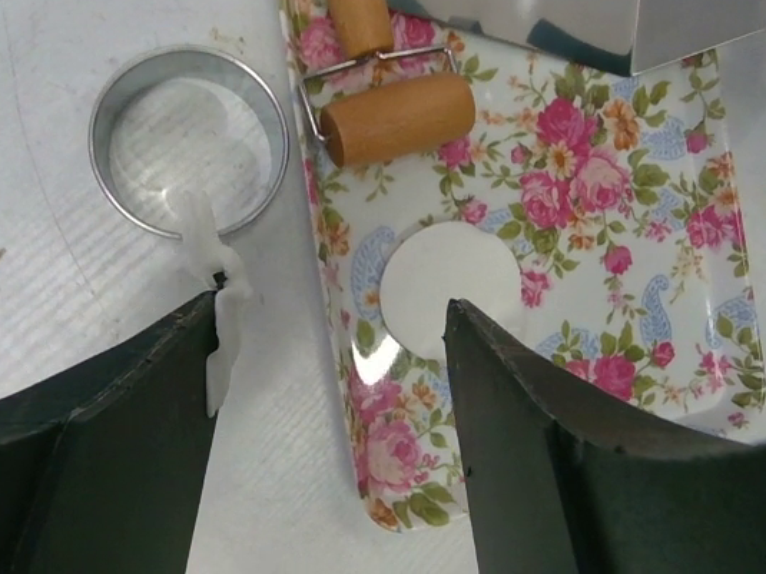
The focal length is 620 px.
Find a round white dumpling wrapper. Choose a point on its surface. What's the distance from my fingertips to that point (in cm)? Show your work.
Where the fingertips would meet: at (334, 308), depth ≈ 14.9 cm
Round white dumpling wrapper: at (454, 262), depth ≈ 27.4 cm
Ahead = object depth - fingertip depth = 27.4 - 14.9 = 12.5 cm
Right of the fingertips ≈ 4.9 cm
Down from the fingertips ≈ -0.6 cm
Straight-line distance = √(ahead² + right² + down²) = √(12.5² + 4.9² + (-0.6)²) = 13.4 cm
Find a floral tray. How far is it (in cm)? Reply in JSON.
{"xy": [589, 172], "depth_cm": 29.9}
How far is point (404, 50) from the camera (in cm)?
27.2
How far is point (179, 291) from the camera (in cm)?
25.2
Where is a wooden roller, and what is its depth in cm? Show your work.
Location: (398, 119)
Opposite edges: (325, 138), (472, 101)
Apparent span = √((472 - 325)² + (138 - 101)²) = 152 px
Physical span ≈ 6.2 cm
Depth = focal length × physical span / apparent span = 620 × 6.2 / 152 = 25.3 cm
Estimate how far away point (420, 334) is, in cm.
27.1
